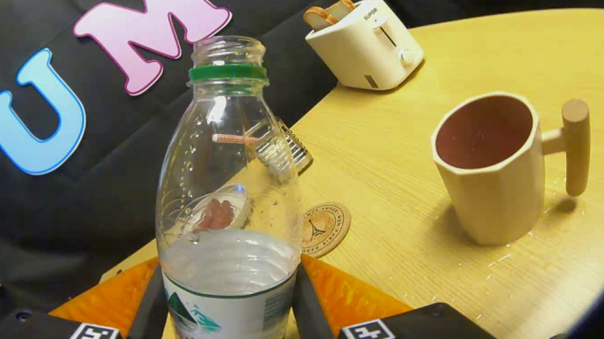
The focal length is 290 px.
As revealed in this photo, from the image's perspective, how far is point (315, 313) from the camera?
0.320ft

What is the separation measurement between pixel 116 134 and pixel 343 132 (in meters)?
0.516

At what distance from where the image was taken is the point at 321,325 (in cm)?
8.9

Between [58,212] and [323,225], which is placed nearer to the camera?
[323,225]

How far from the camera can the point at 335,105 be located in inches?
26.73

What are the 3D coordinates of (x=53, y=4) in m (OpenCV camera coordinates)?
(-0.630, -0.496, 0.444)

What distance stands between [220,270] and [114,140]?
0.654 metres

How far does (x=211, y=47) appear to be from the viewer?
9.7cm

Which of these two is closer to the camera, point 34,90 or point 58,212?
point 34,90

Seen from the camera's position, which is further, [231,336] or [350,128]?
[350,128]

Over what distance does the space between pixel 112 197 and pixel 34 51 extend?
49.7 centimetres

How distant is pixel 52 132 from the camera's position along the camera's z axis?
1.710 feet

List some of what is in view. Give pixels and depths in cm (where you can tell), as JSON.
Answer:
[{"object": "coaster", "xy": [325, 227], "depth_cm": 33.4}, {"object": "bottle", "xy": [228, 225], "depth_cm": 10.0}, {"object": "counter", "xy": [416, 225], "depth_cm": 26.4}, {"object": "toaster", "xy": [366, 43], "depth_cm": 44.8}, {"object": "cup", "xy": [492, 166]}]

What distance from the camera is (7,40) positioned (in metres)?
0.404

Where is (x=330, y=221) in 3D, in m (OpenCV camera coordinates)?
(0.035, 0.069, 0.337)

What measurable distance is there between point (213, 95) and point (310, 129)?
0.557 metres

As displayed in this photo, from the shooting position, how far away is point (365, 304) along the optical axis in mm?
102

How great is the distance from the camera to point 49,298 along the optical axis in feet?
1.892
